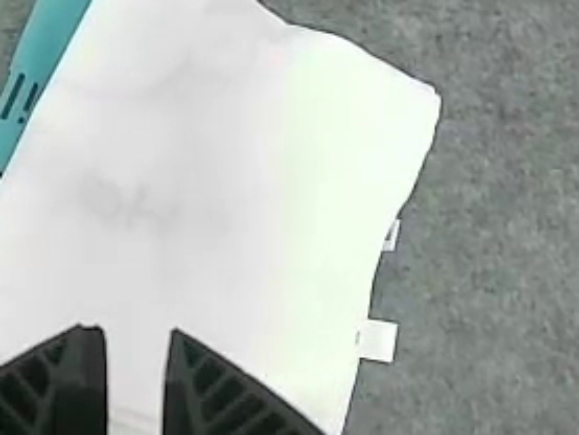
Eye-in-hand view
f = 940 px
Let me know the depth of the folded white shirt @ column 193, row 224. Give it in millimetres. 324 millimetres.
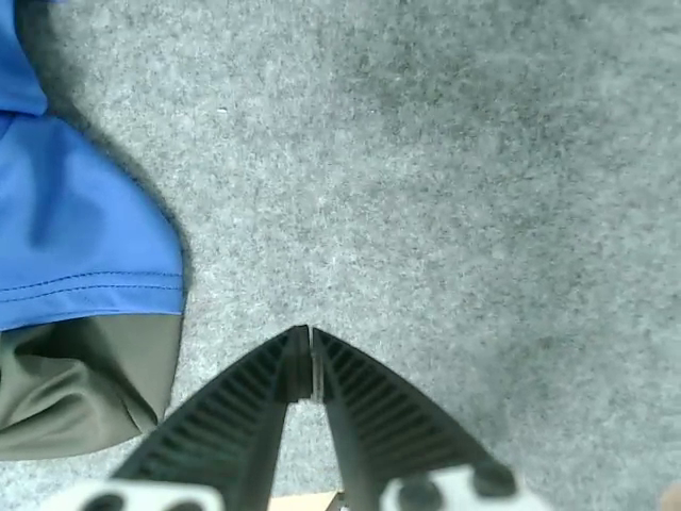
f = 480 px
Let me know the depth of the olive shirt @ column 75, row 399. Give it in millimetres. 211 millimetres.
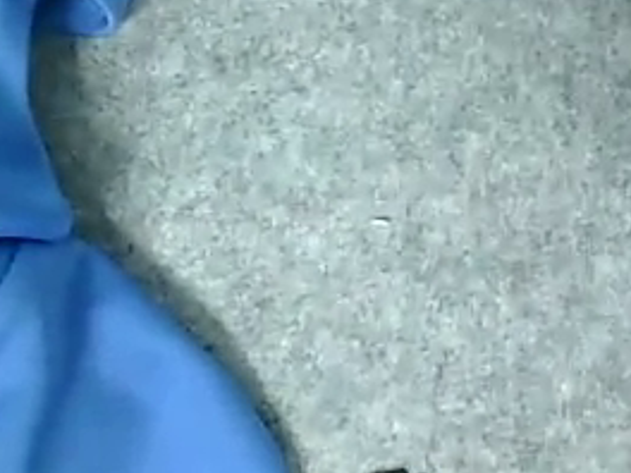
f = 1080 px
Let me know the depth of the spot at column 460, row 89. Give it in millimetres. 229 millimetres.
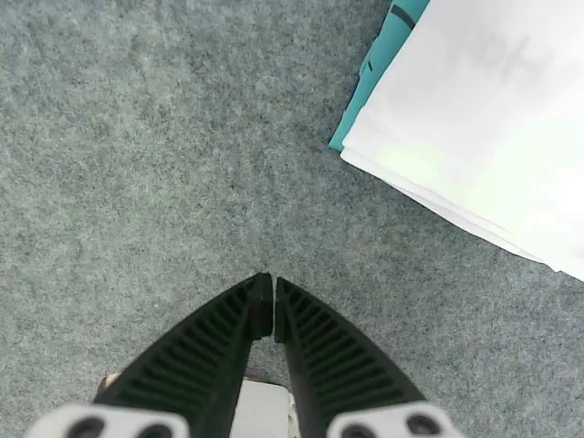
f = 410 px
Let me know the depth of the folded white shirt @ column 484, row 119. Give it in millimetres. 185 millimetres.
